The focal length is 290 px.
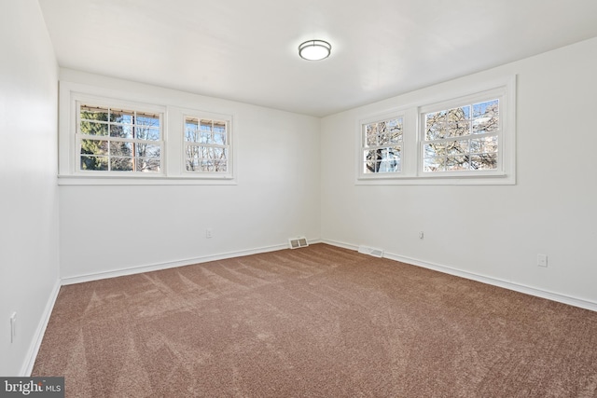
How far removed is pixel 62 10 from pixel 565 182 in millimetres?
4835

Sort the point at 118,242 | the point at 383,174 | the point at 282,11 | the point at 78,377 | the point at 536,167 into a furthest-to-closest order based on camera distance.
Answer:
the point at 383,174
the point at 118,242
the point at 536,167
the point at 282,11
the point at 78,377

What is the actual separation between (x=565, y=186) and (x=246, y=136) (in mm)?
4223

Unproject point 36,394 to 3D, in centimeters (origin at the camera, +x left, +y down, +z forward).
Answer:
(140, 105, 156)

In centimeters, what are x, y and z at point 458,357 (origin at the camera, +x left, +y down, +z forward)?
(-109, 108, 200)

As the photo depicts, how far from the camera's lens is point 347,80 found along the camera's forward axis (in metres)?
3.89

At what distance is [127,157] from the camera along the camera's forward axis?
3957 millimetres

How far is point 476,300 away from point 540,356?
39.4 inches

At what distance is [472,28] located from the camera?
2600mm

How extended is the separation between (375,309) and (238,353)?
1363 mm

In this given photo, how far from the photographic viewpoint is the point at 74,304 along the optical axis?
9.49 feet

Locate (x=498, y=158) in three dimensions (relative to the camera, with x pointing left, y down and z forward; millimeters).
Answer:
(-2387, -478, 3492)

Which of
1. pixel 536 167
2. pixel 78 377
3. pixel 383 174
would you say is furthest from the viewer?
pixel 383 174

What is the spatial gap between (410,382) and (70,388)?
1980 mm

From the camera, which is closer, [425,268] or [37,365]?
[37,365]

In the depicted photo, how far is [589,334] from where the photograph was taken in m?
2.32

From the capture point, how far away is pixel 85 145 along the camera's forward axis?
367 centimetres

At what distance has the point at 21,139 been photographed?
179 cm

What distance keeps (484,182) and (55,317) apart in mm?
4695

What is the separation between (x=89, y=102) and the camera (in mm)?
3646

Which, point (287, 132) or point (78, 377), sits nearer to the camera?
point (78, 377)

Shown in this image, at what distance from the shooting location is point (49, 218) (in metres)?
2.81
